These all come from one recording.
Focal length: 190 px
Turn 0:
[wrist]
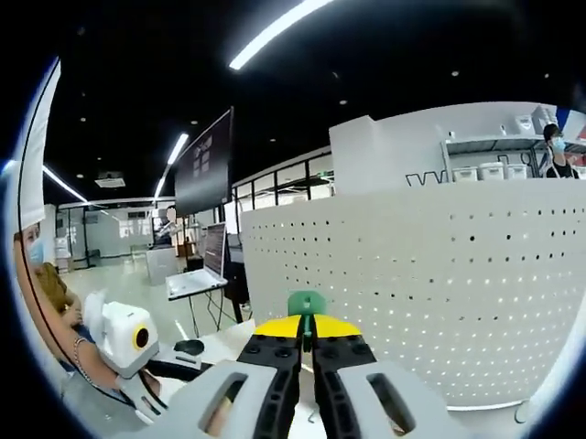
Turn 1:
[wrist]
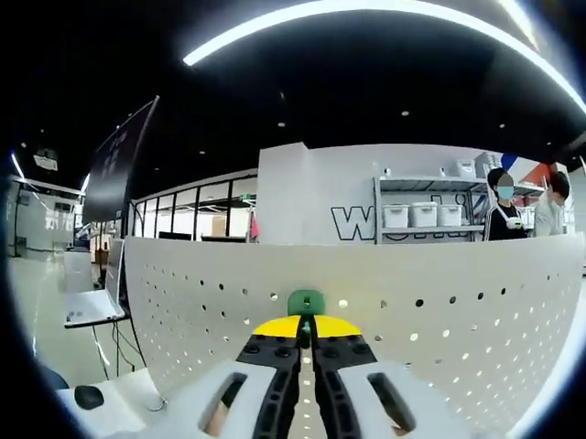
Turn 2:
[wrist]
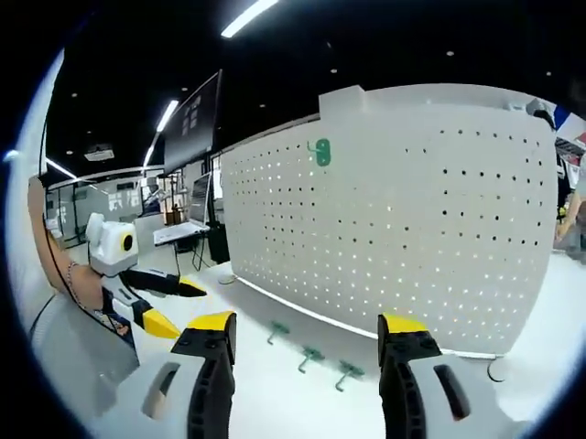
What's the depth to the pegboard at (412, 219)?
227 mm
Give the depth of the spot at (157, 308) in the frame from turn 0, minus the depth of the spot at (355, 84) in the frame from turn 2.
-334 mm
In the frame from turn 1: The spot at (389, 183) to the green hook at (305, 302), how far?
2230 mm
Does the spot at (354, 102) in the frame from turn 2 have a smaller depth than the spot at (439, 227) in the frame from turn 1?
No
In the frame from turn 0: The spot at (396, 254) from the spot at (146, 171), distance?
5263 mm
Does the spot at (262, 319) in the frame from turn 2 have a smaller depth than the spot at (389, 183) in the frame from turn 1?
Yes
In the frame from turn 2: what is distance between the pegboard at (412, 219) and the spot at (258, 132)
4613 mm
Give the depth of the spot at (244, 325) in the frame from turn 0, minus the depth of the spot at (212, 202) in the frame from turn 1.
-3259 mm
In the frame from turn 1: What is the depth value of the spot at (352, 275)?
119 mm
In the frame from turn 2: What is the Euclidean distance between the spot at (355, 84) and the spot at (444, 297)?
3179 mm
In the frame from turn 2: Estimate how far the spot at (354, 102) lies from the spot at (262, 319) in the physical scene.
3007 mm
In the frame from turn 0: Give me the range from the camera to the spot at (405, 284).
219 mm
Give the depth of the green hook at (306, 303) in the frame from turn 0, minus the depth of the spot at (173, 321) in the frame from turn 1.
-52 mm
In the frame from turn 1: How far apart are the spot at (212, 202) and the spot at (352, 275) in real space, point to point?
4246 mm
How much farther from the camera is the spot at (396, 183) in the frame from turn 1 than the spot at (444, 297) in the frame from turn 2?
1825 mm
